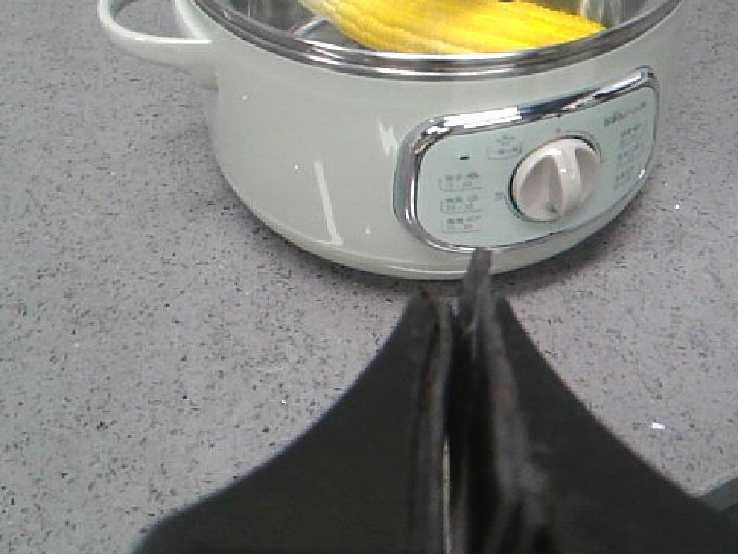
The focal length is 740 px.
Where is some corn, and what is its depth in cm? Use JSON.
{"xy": [451, 15], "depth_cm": 38.2}
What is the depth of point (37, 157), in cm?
43.2
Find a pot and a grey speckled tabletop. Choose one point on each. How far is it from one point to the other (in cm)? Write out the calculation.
Pot: pixel (435, 105), depth ≈ 27.9 cm
Grey speckled tabletop: pixel (116, 350), depth ≈ 33.7 cm
Difference across the image ≈ 17.9 cm
Depth difference = 33.7 - 27.9 = 5.8 cm
Distance = √(difference across the image² + depth difference²) = √(17.9² + 5.8²) = 18.8 cm
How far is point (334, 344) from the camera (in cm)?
34.1
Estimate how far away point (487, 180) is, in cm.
29.5
